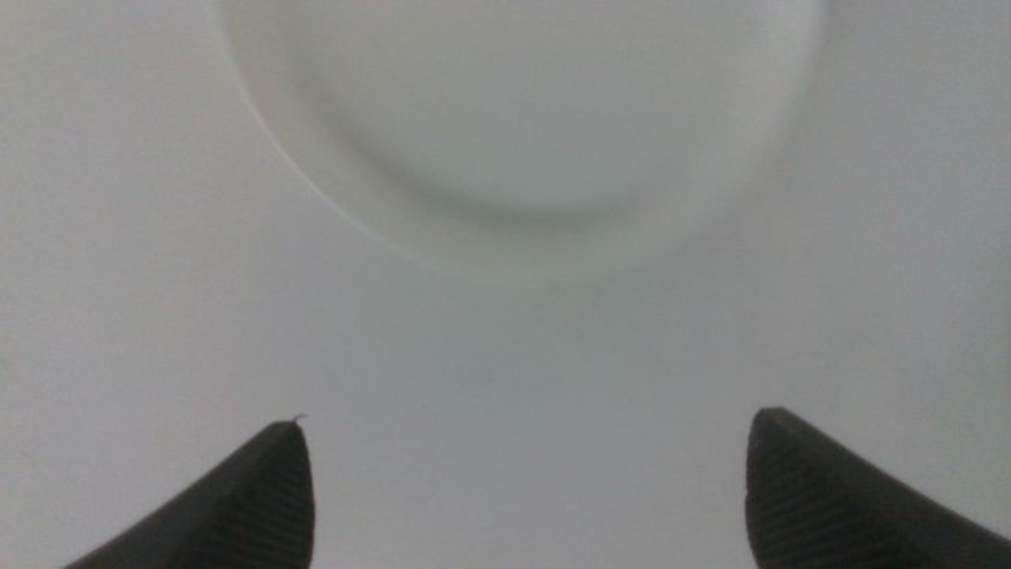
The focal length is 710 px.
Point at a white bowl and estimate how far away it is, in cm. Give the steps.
Position in the image: (522, 117)
Edges: (278, 143), (773, 143)
Size in pixels = 773 - 278 = 495 px
Real size ~ 17.1 cm
Distance from the camera = focal length * real size / size in pixels = 710 * 17.1 / 495 = 24.5 cm
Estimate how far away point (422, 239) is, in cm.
25.0
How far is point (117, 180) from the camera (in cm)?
24.3
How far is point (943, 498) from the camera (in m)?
0.27
